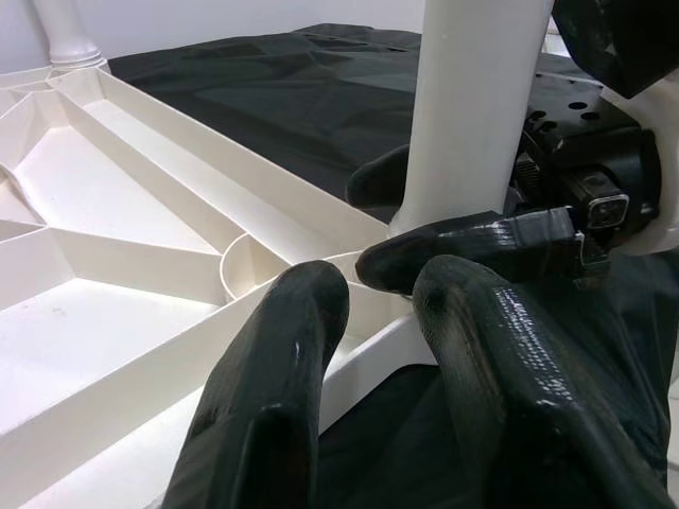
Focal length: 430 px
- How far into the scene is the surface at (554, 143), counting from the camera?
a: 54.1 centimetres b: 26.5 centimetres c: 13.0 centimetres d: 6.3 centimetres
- c
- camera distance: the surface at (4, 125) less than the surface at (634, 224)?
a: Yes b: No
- b
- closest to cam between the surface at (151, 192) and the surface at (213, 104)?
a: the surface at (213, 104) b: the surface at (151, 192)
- b
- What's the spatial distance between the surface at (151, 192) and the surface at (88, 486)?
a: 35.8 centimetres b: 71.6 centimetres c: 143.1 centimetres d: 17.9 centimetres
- d
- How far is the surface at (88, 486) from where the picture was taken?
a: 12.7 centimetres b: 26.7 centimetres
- a
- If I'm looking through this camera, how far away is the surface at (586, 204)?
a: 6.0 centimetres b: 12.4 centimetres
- b
